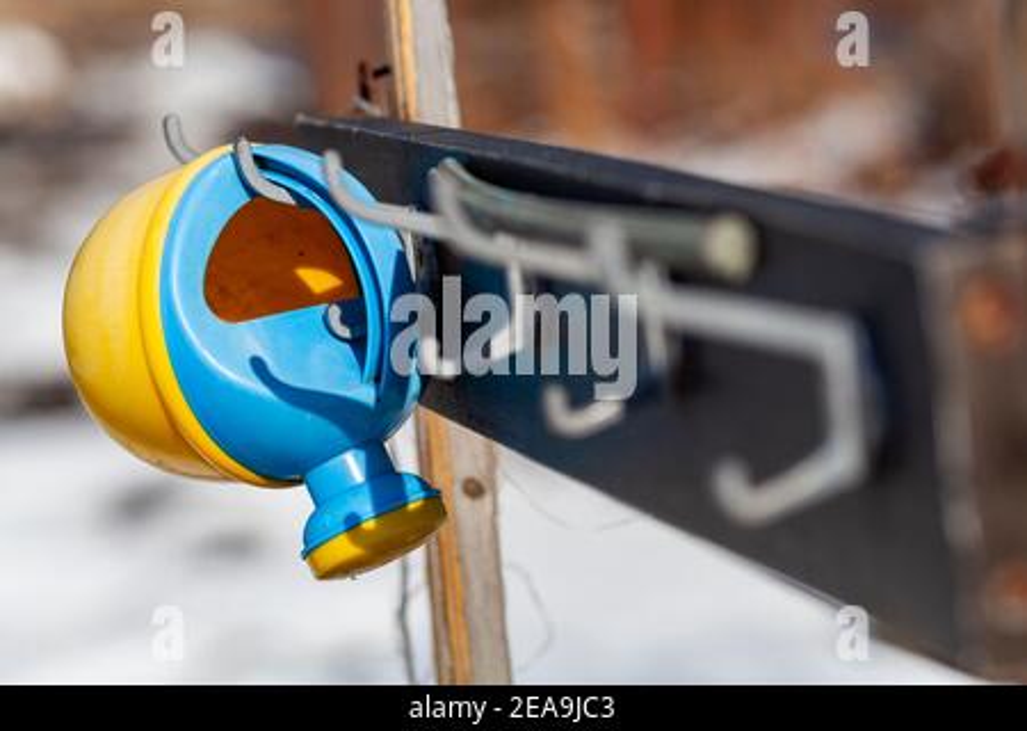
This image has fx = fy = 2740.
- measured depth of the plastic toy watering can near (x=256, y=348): 0.994 metres.
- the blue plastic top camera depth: 1.002 metres.
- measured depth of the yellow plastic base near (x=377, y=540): 0.991 metres.
